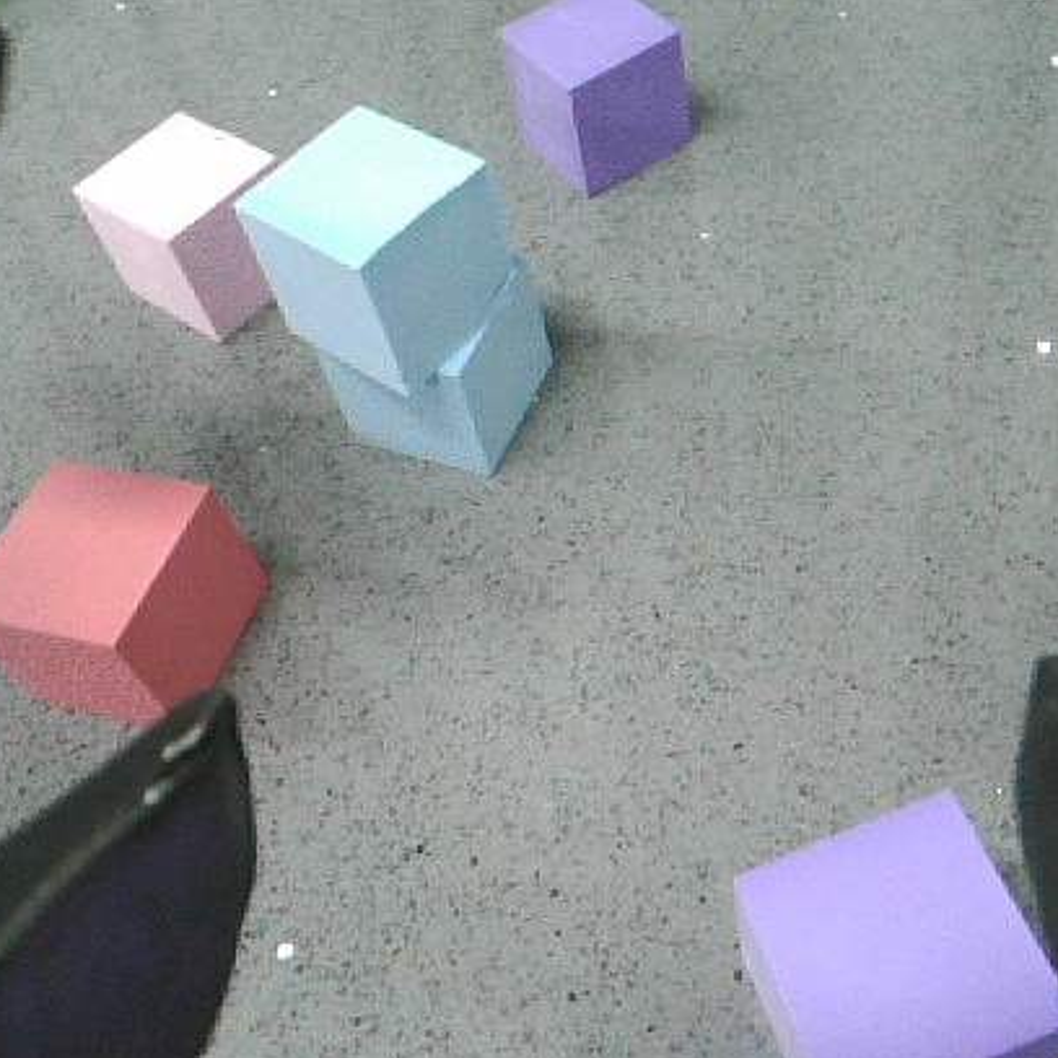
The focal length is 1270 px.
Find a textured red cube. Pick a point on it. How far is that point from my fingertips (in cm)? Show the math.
Where the fingertips would meet: pixel (655, 772), depth ~ 11.7 cm
Textured red cube: pixel (115, 595), depth ~ 39.3 cm
Ahead = object depth - fingertip depth = 39.3 - 11.7 = 27.6 cm
Right of the fingertips ~ -15.8 cm
Down from the fingertips ~ 2.1 cm
Total distance = sqrt(ahead**2 + right**2 + down**2) = sqrt(27.6**2 + (-15.8)**2 + 2.1**2) = 31.9 cm
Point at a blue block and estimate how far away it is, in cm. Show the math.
Location: (379, 242)
Edges: (308, 143), (463, 341)
Size in pixels = sqrt((463 - 308)**2 + (341 - 143)**2) = 251 px
Physical size ~ 8.3 cm
Depth = focal length * physical size / size in pixels = 1270 * 8.3 / 251 = 42.0 cm
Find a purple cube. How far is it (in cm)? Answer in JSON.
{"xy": [597, 81], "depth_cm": 53.9}
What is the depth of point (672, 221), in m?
0.563
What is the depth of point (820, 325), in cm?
51.5
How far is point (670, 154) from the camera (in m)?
0.592
